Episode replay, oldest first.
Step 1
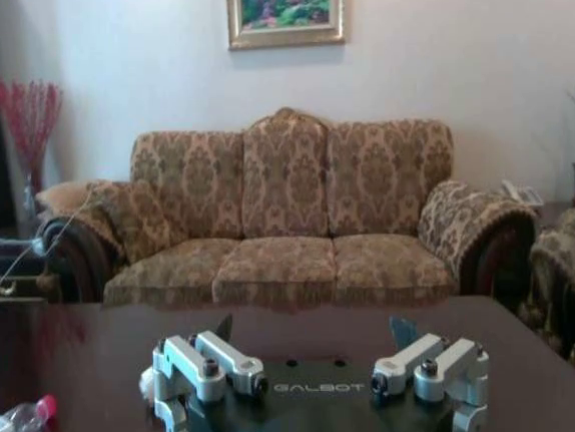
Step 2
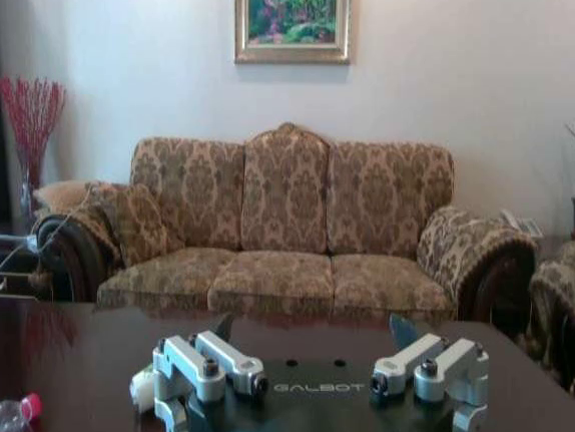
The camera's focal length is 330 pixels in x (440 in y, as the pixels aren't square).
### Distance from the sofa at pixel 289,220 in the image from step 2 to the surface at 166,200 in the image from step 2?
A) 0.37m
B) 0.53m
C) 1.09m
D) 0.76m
D

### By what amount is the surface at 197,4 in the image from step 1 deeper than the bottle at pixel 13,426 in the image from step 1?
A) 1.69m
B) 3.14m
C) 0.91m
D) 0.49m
A

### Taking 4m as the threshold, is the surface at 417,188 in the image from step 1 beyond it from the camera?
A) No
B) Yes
A

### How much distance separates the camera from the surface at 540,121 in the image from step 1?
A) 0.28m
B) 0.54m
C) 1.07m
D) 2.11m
D

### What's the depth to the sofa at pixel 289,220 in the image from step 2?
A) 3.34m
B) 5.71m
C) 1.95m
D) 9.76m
C

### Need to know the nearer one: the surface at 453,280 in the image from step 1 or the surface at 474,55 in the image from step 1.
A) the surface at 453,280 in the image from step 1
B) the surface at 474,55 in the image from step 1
A

